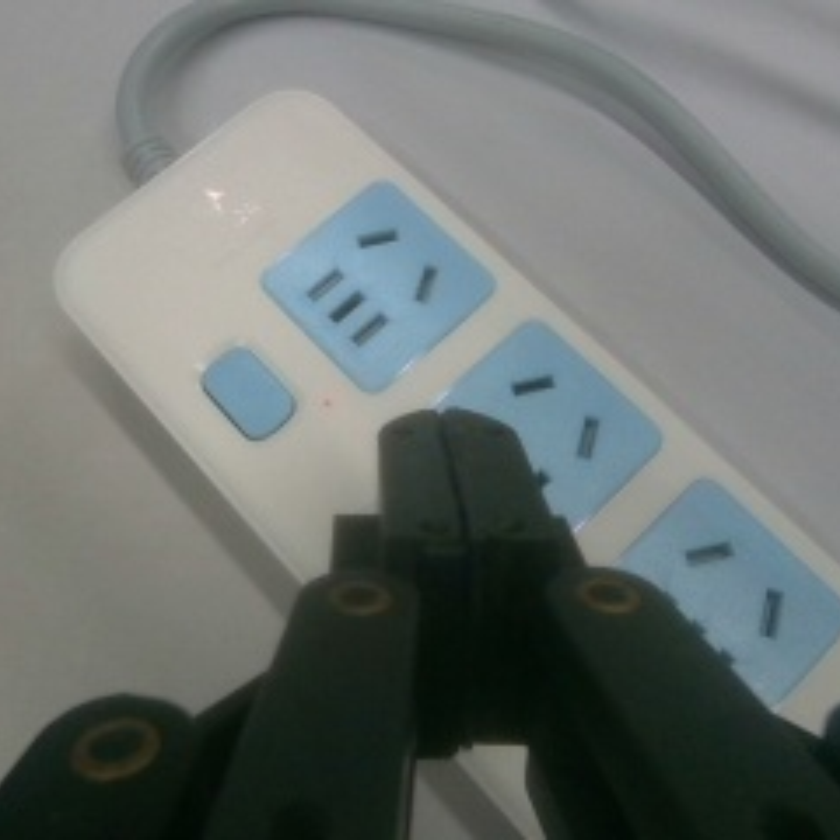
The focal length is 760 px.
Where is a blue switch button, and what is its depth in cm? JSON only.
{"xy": [246, 393], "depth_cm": 14.2}
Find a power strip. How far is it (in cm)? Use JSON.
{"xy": [299, 306], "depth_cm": 14.7}
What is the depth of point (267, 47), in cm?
20.1
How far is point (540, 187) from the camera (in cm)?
18.7
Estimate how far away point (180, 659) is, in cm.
15.7
